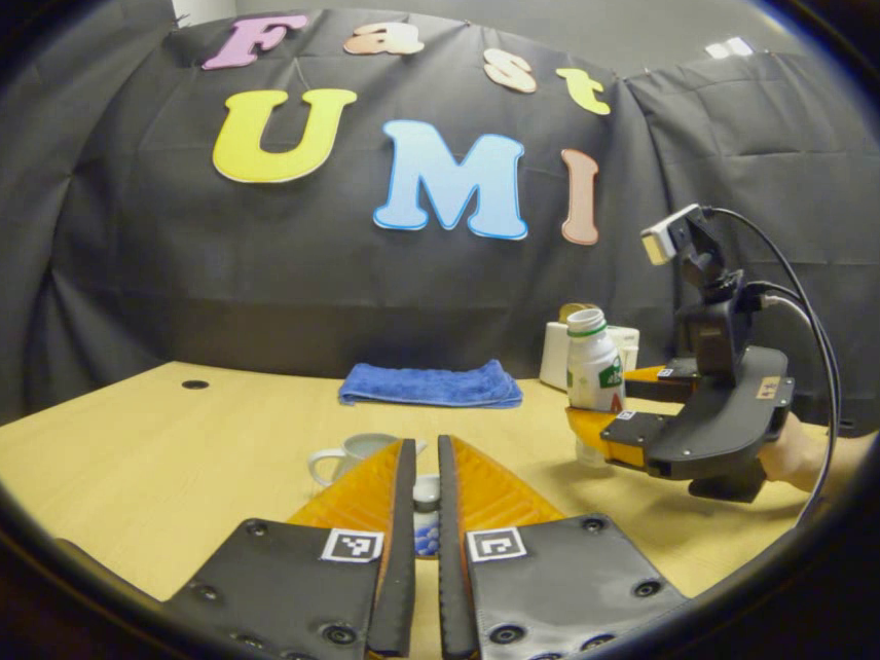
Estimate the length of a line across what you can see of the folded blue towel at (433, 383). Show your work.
Actual span ~ 35.3 cm
Edges: (343, 383), (516, 383)
Span in the image = 516 - 343 = 173 px
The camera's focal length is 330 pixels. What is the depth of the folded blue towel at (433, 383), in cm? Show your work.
Distance from the camera = focal length * actual span / span in the image = 330 * 35.3 / 173 = 67.3 cm
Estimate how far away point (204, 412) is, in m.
0.439
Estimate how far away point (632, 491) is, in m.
0.246
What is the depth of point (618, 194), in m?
0.848
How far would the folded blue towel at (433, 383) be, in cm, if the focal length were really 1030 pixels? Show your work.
Distance from the camera = focal length * actual span / span in the image = 1030 * 35.3 / 173 = 210.2 cm
